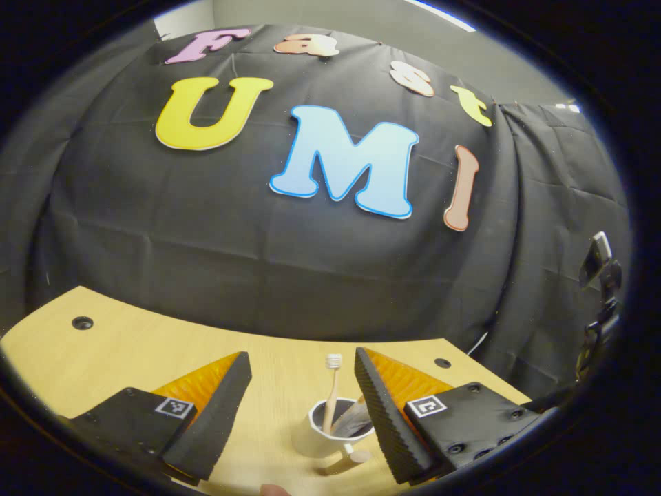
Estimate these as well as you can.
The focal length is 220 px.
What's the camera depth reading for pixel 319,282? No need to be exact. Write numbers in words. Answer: sixty-two centimetres
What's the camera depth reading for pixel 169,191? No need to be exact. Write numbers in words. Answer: forty-eight centimetres
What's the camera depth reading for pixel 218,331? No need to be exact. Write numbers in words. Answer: forty-eight centimetres
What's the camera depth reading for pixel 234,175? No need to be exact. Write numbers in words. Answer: fifty-four centimetres
